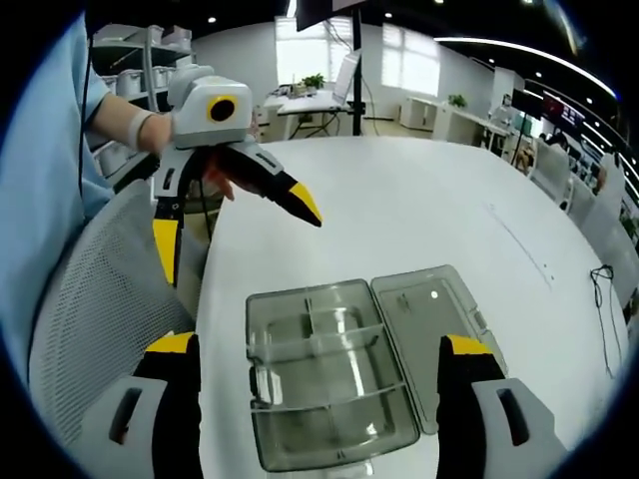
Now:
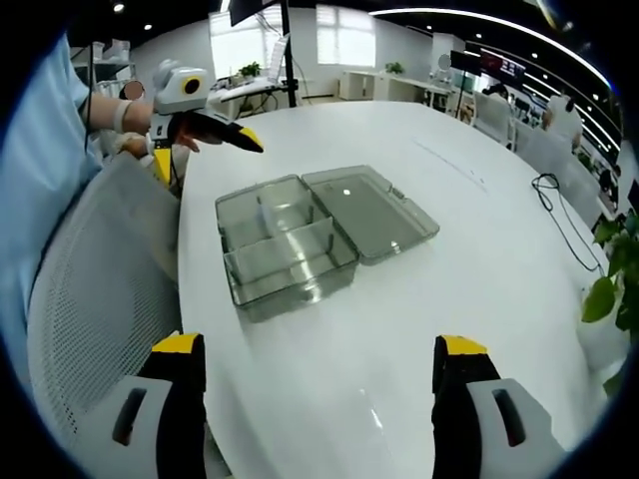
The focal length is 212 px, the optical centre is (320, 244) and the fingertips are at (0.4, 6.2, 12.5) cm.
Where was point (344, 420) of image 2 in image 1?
out of view
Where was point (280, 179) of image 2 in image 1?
[341, 282]
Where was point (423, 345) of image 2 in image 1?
out of view
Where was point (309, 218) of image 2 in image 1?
[369, 342]
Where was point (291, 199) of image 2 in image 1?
[350, 303]
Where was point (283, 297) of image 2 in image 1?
[324, 470]
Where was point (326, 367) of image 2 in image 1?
out of view
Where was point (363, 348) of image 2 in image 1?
out of view
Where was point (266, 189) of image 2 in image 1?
[319, 293]
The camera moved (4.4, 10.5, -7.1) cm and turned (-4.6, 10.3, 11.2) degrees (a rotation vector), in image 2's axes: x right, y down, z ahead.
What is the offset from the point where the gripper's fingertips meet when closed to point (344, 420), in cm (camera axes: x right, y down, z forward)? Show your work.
Same point in image 1: out of view, so can't triangulate
Estimated depth ≈ 12.8 cm
Right of the camera ≈ 2.0 cm
Down from the camera ≈ 14.4 cm
Offset = (right, down, depth) − fingertips = (2.0, 14.4, 12.8) − (0.4, 6.2, 12.5) = (1.6, 8.2, 0.3) cm
Between the fingers? no
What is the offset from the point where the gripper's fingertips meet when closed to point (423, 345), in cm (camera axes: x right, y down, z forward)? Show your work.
Same point in image 1: out of view, so can't triangulate
Estimated depth ≈ 16.7 cm
Right of the camera ≈ 9.9 cm
Down from the camera ≈ 9.7 cm
Offset = (right, down, depth) − fingertips = (9.9, 9.7, 16.7) − (0.4, 6.2, 12.5) = (9.5, 3.5, 4.2) cm
Between the fingers? no
